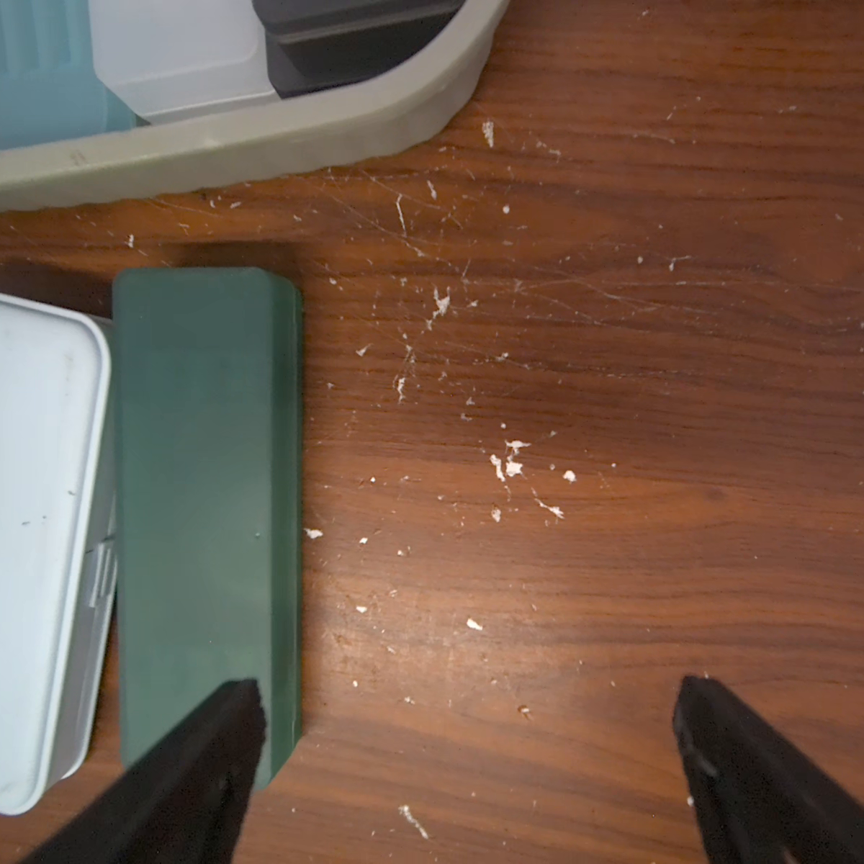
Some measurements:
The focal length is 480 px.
Prompt: distance gripper fingertips→the green case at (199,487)?
[A] 14.5 centimeters
[B] 9.5 centimeters
Response: [A]

